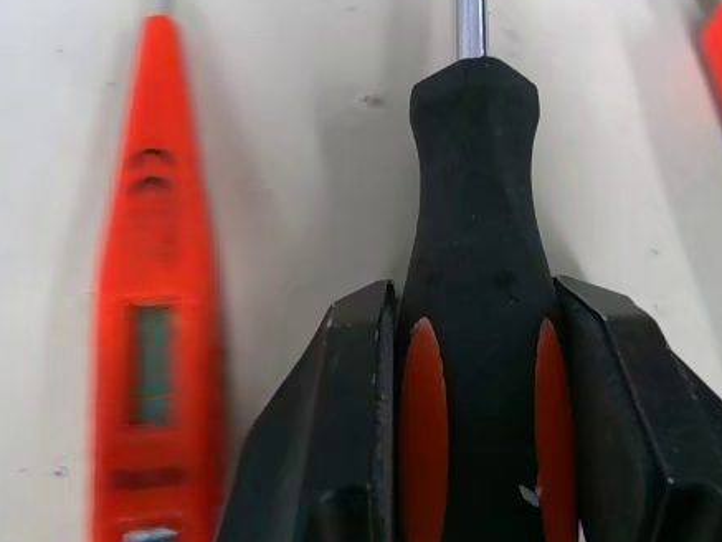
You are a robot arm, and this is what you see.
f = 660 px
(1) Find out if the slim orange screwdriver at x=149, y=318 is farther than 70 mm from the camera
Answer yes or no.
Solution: Yes.
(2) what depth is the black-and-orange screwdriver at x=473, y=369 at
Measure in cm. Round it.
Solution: The black-and-orange screwdriver at x=473, y=369 sits about 8 cm away.
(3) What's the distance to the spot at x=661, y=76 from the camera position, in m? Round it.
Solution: The depth is 0.11 m.
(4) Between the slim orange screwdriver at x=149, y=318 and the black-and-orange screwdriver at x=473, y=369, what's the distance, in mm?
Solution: My estimate is 45 mm.
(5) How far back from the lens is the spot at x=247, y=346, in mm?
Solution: It's roughly 99 mm from the lens.
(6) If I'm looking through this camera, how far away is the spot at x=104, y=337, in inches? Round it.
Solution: 4 in from the camera.
